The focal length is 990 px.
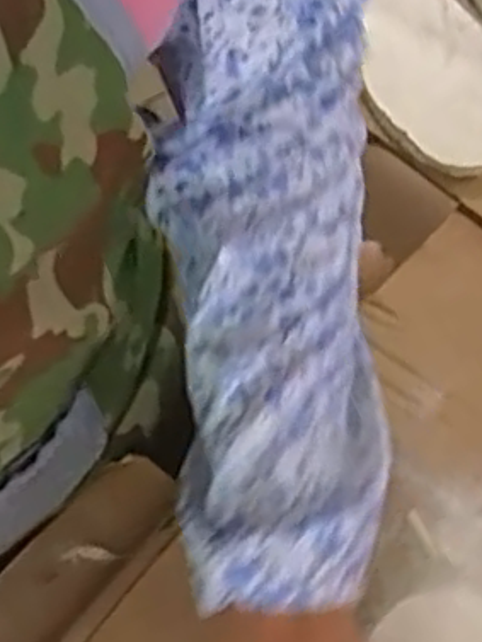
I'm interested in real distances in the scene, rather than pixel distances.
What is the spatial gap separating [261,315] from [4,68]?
0.157m

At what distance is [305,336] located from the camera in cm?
36.9

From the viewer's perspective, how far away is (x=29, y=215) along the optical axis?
267 mm

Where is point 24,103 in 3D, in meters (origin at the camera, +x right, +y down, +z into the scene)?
(-0.053, -0.054, 0.248)

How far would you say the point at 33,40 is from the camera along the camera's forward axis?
24.0cm

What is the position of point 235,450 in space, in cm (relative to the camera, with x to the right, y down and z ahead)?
(-0.2, 4.7, 36.6)

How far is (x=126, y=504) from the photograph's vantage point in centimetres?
51.0

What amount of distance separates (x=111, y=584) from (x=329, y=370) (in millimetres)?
171

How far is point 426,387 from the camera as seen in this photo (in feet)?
1.701

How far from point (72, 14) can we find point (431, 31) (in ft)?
1.547

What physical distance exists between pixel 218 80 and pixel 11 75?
113 millimetres

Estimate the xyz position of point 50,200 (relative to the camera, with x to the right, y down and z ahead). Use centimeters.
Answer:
(-5.1, -3.2, 26.9)

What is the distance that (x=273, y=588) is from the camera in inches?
13.82

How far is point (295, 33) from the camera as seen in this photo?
34.9 cm

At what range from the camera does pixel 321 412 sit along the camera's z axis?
14.57 inches

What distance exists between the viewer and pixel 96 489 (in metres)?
0.516

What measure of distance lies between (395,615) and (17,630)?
0.183 metres
